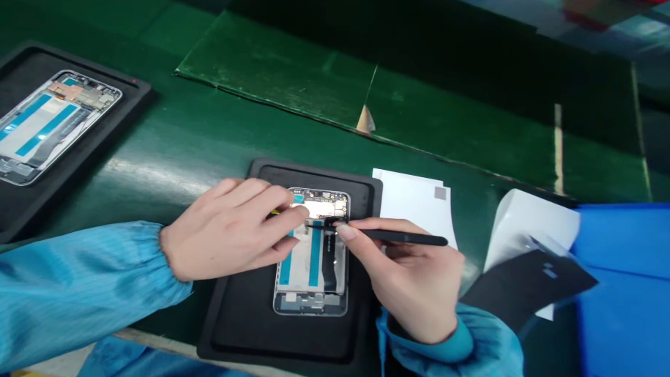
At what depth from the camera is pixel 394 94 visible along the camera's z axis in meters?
0.350

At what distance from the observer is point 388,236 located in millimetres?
240

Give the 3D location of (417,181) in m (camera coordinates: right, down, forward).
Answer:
(0.098, -0.015, 0.356)

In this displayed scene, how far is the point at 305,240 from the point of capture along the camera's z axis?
26.3cm

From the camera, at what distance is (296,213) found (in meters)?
0.201

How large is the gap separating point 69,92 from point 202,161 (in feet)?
0.568

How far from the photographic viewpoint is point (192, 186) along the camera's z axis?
0.739 ft

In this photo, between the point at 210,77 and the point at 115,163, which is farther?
the point at 210,77

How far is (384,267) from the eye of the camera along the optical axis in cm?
22.8

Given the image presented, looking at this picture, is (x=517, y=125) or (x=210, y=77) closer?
(x=210, y=77)

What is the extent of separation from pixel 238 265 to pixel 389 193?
222mm

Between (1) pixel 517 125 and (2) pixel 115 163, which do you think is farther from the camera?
(1) pixel 517 125

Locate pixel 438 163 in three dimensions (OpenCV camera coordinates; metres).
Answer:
(0.128, -0.047, 0.370)

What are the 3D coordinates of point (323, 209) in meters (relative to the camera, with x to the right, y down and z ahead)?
(-0.015, 0.030, 0.272)

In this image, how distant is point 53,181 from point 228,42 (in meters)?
0.298

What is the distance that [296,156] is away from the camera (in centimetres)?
28.6

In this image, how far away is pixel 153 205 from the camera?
20.4 centimetres

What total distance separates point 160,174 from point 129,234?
0.312ft

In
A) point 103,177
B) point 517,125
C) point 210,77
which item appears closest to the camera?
point 103,177

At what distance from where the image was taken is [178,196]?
21.6 centimetres

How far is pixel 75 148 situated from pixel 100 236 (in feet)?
0.418

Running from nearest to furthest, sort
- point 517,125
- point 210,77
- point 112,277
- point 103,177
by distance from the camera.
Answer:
point 112,277 → point 103,177 → point 210,77 → point 517,125

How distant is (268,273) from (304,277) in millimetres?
38
